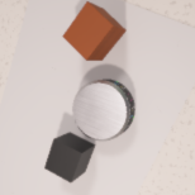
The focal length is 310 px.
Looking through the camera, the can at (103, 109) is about 42.2 centimetres away.
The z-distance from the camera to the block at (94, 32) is 39.3 centimetres.
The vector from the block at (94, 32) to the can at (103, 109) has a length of 10.0 centimetres.
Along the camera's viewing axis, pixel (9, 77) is 51.5 centimetres out.
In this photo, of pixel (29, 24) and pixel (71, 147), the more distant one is pixel (29, 24).
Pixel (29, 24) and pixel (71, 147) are 20.4 centimetres apart.
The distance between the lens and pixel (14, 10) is 50.1 centimetres.
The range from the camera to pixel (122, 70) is 44.4 centimetres.
